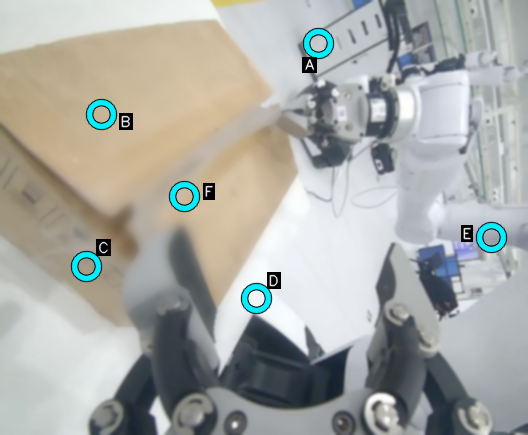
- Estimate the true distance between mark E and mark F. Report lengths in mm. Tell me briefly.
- Straight line: 626mm.
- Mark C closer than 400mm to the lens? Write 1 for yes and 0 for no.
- 1
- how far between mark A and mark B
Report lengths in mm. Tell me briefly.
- Around 3061mm.
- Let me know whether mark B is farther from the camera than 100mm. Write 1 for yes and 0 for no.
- 1
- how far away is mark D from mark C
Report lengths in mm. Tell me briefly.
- My estimate is 357mm.
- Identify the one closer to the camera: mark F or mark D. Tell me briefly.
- Mark F is the nearer one.
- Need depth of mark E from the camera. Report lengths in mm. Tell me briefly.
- About 501mm.
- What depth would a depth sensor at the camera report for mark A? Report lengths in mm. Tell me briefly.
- Its depth is about 2668mm.
